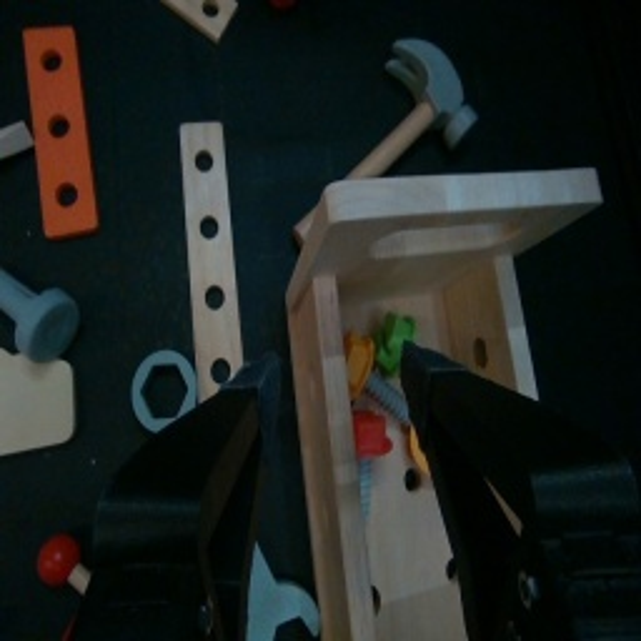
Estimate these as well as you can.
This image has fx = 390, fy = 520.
- How far is the orange perforated strip at 61,131 from where the picture was taken?
(1) 25.2cm
(2) 13.8cm
- 1
- So how far away from us is the small rectangular light-brown wooden toolbox at 476,251 in this picture?
(1) 13.4cm
(2) 20.8cm
- 2
- What distance is the surface at 369,334 from the camera at?
(1) 26.6cm
(2) 17.9cm
- 1
- Is the surface at 63,259 less than 50cm from the camera?
(1) No
(2) Yes
- 2
